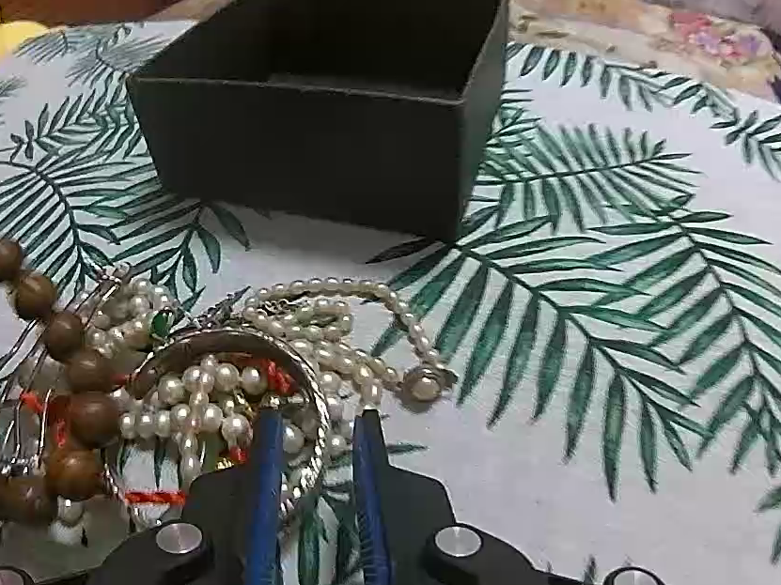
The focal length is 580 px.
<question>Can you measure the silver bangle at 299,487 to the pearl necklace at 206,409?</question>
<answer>~3.2 cm</answer>
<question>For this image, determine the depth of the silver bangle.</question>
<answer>~14.1 cm</answer>
